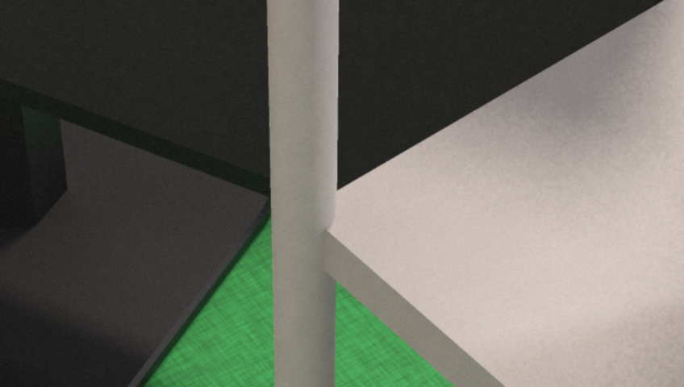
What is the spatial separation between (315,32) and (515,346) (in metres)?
0.094

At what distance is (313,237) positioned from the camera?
0.591 m

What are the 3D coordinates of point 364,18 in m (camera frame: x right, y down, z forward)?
(0.008, -0.060, 0.772)

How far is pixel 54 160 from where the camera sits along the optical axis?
37.66 inches

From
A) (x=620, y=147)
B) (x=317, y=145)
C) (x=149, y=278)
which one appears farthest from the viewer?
(x=149, y=278)

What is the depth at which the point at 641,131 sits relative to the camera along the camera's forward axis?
0.618 meters

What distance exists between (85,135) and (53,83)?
12.6cm

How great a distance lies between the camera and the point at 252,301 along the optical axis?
0.945 m

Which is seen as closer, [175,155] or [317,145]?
[317,145]

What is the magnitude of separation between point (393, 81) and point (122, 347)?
195mm

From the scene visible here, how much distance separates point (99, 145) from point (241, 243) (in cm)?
8.7

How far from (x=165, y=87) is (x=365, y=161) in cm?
8.4

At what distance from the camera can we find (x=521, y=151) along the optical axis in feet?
2.006

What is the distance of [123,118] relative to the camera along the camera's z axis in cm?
87.0

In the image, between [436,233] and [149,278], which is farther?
[149,278]

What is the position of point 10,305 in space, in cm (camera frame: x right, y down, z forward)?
(-13.7, 4.6, 92.9)

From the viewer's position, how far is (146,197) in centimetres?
97.4

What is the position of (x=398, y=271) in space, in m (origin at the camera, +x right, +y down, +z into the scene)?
(0.015, 0.020, 0.580)

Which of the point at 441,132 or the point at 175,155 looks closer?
the point at 441,132

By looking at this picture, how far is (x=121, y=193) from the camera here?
97.6cm

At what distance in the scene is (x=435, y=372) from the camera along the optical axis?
36.18 inches

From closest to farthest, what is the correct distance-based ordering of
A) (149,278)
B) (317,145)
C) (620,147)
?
(317,145) < (620,147) < (149,278)

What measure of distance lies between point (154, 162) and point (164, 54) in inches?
6.34
